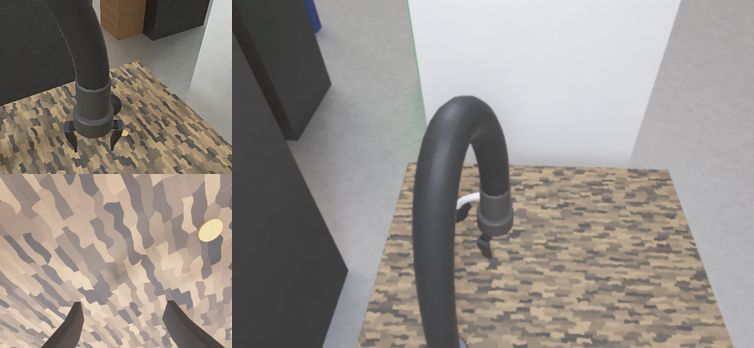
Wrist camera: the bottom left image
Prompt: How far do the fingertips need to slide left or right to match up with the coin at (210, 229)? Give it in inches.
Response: Roughly 2.9 inches right for the coin at (210, 229).

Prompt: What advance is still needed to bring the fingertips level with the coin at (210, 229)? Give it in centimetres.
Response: 2.9 centimetres or so.

